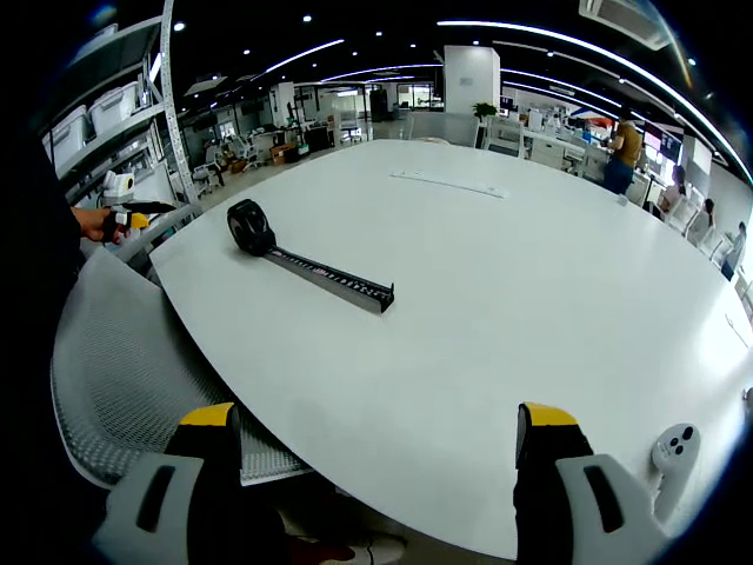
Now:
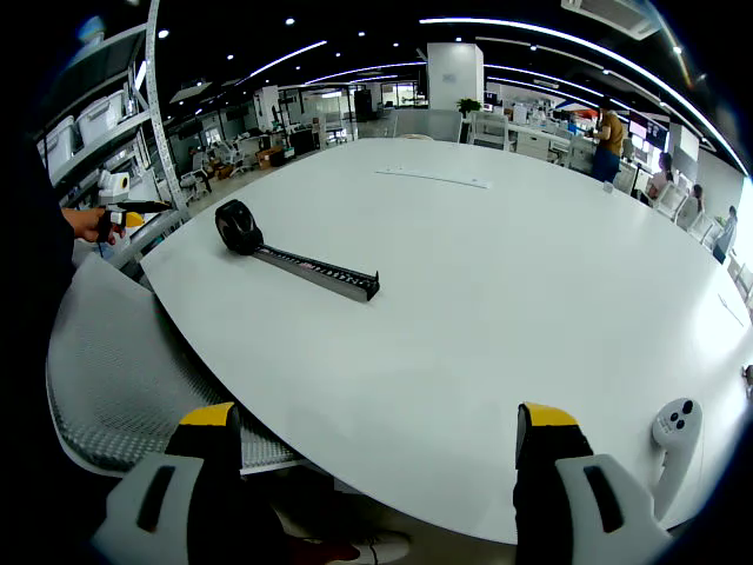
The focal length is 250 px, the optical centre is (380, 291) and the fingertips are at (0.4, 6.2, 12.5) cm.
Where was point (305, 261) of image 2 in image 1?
[318, 267]
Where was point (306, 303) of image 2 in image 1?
[317, 310]
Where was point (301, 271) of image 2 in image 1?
[314, 277]
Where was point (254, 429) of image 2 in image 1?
[261, 436]
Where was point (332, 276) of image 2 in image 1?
[346, 284]
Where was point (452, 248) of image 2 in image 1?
[466, 260]
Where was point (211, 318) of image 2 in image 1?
[220, 320]
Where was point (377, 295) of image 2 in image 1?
[391, 306]
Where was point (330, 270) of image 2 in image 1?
[343, 278]
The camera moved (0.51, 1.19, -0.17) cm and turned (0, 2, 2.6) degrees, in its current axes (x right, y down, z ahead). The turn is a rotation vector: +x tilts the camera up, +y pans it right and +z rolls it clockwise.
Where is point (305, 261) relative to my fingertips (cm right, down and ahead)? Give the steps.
Same point in image 1: (318, 267)
Lens distortion: small
With the camera's turn undone = (318, 267) rotated by (0, -2, -2.6) degrees = (308, 270)
Disparity in y = 270 - 261 = 9 px, too small to triangulate
Depth by eye ≈ 32.0 cm
Right of the camera ≈ -10.0 cm
Down from the camera ≈ -3.9 cm
Offset = (right, down, depth) - fingertips = (-10.0, -3.9, 32.0) - (0.4, 6.2, 12.5) = (-10.4, -10.1, 19.5) cm
Would the fingertips close on that exact spot? no
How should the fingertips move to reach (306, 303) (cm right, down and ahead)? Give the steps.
Same point in image 1: (317, 310)
Lens distortion: too large to triangulate
Depth by eye ≈ 27.7 cm
Right of the camera ≈ -8.5 cm
Down from the camera ≈ 1.3 cm
Offset = (right, down, depth) - fingertips = (-8.5, 1.3, 27.7) - (0.4, 6.2, 12.5) = (-8.9, -4.9, 15.2) cm
Would the fingertips close on that exact spot? no
